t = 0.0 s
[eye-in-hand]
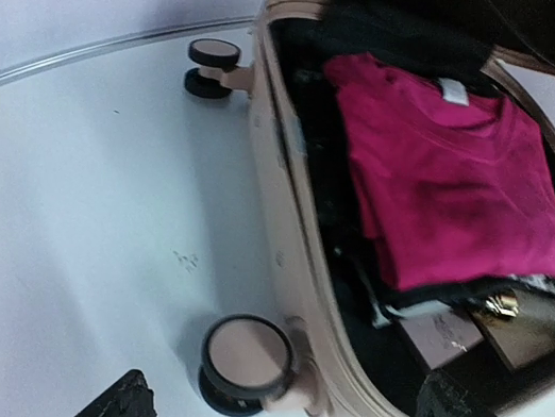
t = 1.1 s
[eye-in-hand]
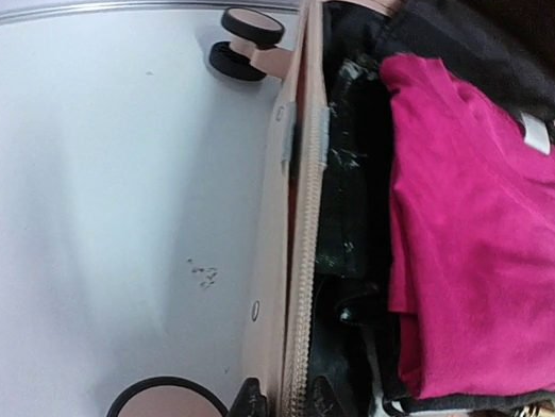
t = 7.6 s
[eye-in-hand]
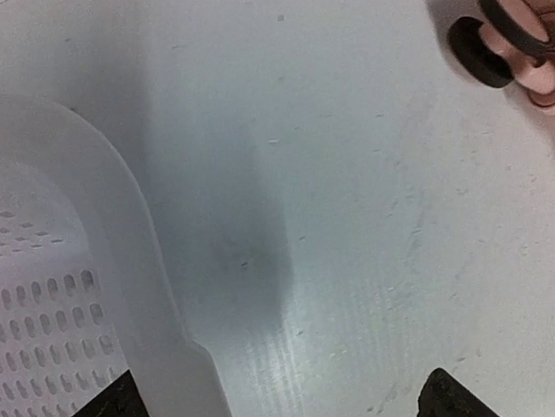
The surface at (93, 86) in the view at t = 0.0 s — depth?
33.4 centimeters
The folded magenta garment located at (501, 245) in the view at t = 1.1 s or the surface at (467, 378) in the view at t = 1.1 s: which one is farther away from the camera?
the folded magenta garment located at (501, 245) in the view at t = 1.1 s
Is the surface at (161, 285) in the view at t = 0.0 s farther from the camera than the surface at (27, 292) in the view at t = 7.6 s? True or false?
true
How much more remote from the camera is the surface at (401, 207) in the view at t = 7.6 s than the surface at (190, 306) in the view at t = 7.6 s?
2.5 centimeters
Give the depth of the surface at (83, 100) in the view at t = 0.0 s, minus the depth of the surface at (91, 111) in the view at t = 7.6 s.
16.0 centimeters
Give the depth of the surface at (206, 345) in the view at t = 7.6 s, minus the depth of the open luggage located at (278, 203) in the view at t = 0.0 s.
-5.3 centimeters
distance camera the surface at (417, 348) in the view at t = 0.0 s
26.0 centimeters
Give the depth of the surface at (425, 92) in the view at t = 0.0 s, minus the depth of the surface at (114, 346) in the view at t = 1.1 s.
11.9 centimeters
